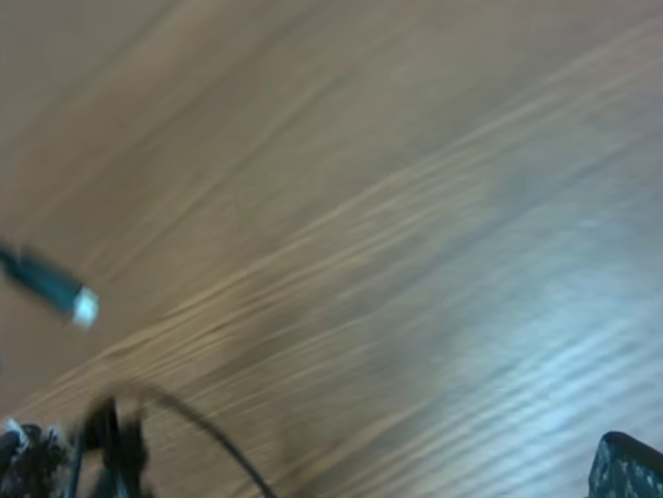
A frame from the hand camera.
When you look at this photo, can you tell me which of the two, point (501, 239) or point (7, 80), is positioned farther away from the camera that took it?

point (7, 80)

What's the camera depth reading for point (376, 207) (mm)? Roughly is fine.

about 410 mm

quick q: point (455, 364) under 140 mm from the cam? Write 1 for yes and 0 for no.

0

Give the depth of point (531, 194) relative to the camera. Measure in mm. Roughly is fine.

about 353 mm

